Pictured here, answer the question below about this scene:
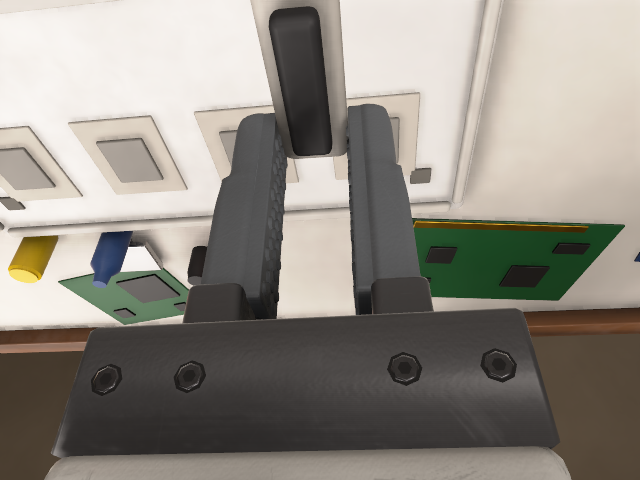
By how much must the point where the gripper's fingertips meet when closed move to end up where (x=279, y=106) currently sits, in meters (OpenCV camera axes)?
(-0.009, -0.003, -0.015)

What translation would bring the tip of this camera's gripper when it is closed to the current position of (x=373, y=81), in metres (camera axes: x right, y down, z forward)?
(0.040, -0.085, 0.209)

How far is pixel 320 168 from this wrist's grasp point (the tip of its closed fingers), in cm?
28.2

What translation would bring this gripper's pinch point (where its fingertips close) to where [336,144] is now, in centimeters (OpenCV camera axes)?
(0.5, 0.4, -0.6)

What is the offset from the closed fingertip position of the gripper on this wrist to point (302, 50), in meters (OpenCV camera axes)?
(-0.002, -0.009, -0.034)

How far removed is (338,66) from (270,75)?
0.016m

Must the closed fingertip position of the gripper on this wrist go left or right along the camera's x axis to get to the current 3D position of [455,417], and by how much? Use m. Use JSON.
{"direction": "right", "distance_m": 0.019}

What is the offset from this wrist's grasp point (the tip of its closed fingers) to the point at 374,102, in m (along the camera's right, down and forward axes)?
(0.042, -0.074, 0.220)

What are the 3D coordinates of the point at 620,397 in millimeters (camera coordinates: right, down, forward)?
(1138, 597, 1760)

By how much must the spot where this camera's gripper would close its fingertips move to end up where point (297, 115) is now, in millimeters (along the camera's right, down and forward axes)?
(-4, 1, -21)

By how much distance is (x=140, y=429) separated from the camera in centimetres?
6.5

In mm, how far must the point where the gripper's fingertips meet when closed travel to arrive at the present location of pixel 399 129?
256

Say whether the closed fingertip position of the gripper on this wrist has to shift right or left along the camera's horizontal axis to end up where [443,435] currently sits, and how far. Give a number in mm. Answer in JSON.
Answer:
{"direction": "right", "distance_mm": 17}

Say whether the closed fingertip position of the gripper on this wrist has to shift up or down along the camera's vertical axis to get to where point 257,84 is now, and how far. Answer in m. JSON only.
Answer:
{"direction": "up", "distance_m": 0.085}

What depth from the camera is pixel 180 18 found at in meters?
0.301

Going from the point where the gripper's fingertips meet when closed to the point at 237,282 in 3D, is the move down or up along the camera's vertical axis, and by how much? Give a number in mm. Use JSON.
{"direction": "down", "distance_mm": 37}

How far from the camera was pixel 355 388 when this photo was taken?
0.065 metres

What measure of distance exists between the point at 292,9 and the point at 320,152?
3.4 cm

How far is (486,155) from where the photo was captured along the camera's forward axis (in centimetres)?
41.3
